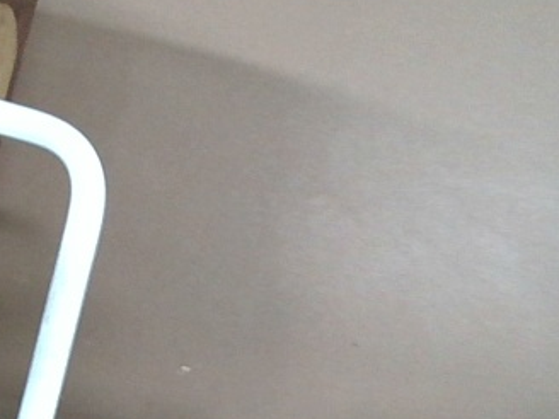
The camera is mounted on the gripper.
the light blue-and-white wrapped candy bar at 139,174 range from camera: not in this picture
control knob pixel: control knob not found
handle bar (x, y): 57,336
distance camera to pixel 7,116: 136 millimetres
